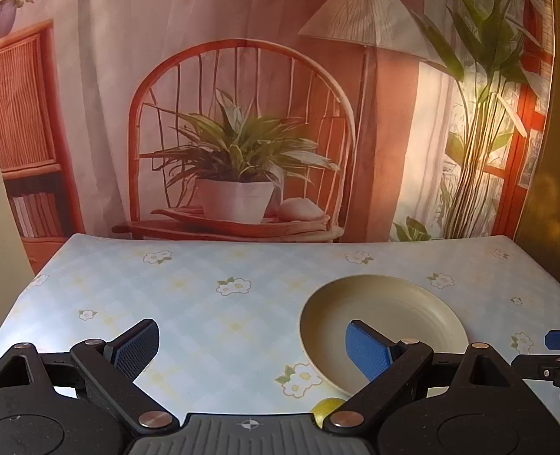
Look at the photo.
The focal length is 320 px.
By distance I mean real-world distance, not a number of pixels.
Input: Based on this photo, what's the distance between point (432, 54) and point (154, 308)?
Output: 24.1 in.
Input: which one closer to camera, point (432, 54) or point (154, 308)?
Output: Point (154, 308).
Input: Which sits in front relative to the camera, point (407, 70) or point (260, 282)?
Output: Point (260, 282).
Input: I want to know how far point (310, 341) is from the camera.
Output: 12.5 in.
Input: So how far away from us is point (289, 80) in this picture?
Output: 19.5 in.
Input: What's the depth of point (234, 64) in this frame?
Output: 18.7 in.
